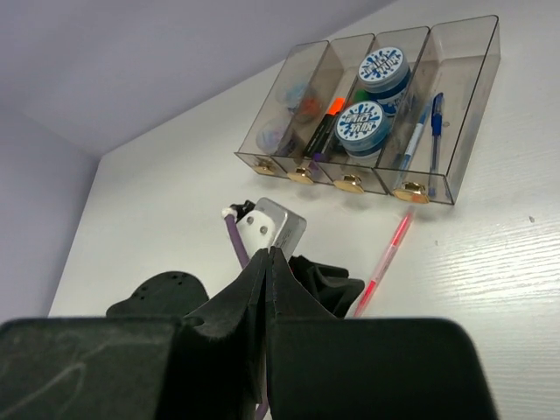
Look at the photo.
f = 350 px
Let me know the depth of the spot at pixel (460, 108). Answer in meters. The camera is 0.441 m from the spot at pixel (460, 108).
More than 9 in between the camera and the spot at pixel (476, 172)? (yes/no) Yes
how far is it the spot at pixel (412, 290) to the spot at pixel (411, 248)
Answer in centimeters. It comes to 4.9 cm.
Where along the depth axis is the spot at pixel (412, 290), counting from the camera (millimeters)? Depth: 374 mm.
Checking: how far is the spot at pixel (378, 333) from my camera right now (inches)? That's 1.3 in.
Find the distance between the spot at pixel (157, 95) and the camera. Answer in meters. Approximately 0.805 m.
